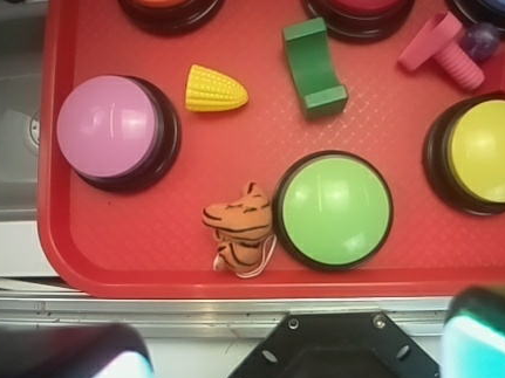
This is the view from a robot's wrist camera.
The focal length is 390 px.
Prompt: If the yellow button seen at (496, 151) drifted to the left in the image and the orange tiger toy didn't move, would the two get closer horizontally?
Response: Yes.

Prompt: Reading across the image the way English is read, which one comes earlier, the pink screw seen at (447, 50) or the orange tiger toy?
Response: The orange tiger toy.

Prompt: Suppose you trimmed away the right half of the picture. Would most of the yellow button seen at (496, 151) remain?
Response: No.

Prompt: Leave the rightmost of the two items and take the other. Which one gets taken, the green arch block seen at (312, 66) or the pink screw seen at (447, 50)?
Response: The green arch block.

